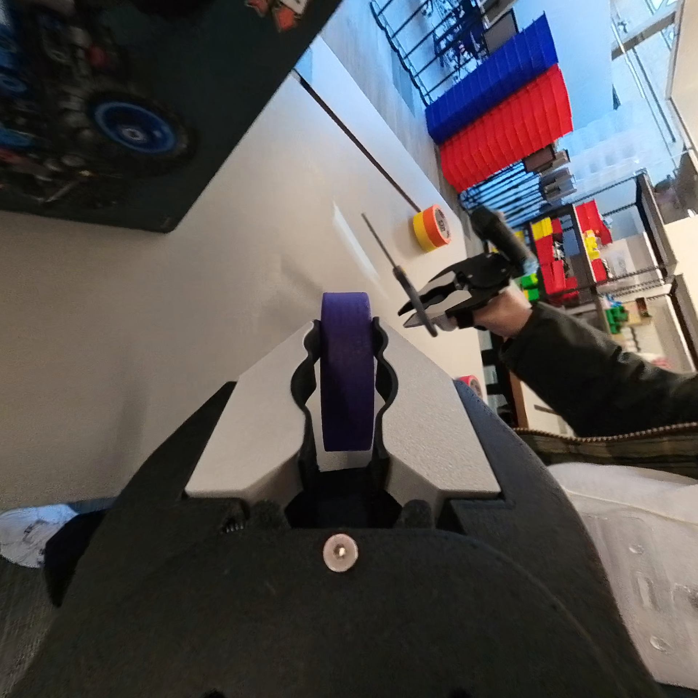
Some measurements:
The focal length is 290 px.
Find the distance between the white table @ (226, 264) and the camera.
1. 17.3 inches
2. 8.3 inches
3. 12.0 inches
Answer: 3.
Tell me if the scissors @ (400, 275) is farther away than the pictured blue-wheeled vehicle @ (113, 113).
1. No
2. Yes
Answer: 2.
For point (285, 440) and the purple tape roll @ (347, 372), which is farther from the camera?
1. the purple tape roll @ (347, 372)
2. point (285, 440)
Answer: 1.
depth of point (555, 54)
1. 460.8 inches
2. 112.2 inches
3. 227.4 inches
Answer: 2.
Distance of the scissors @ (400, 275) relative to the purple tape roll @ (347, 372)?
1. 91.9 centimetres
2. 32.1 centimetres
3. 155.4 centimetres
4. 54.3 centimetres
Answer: 2.
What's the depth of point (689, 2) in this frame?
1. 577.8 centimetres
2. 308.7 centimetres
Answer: 2.
